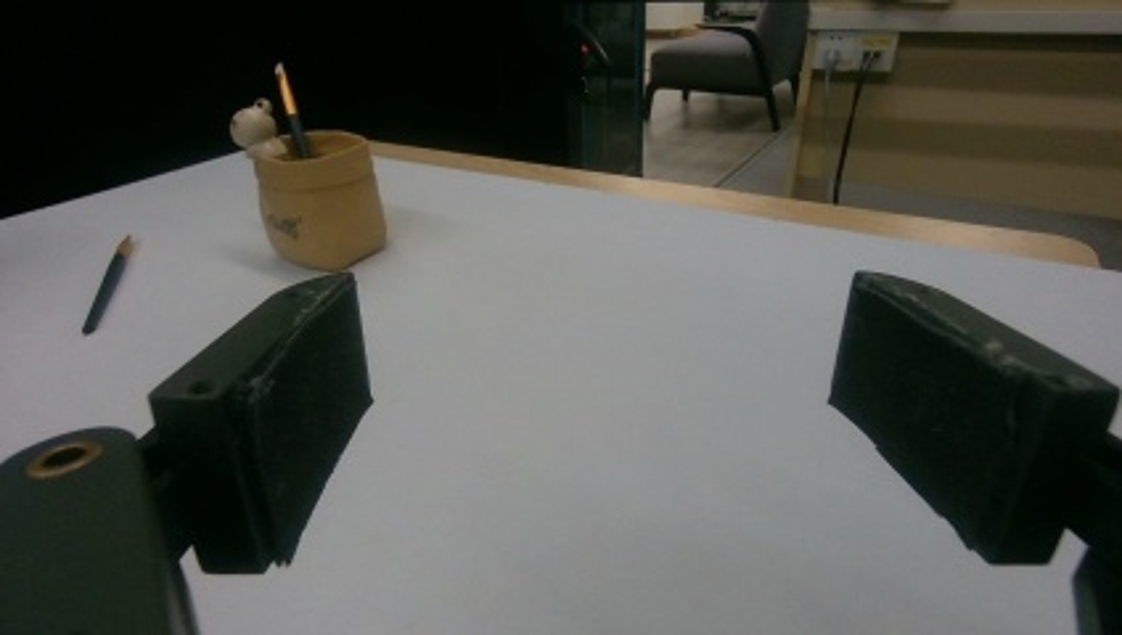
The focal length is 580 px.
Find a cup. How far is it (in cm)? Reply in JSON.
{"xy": [316, 191], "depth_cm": 36.1}
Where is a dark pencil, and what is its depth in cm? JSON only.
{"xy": [109, 279], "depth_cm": 38.8}
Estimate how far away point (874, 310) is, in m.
0.082
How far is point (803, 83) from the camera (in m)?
1.423
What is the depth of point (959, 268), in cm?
34.4
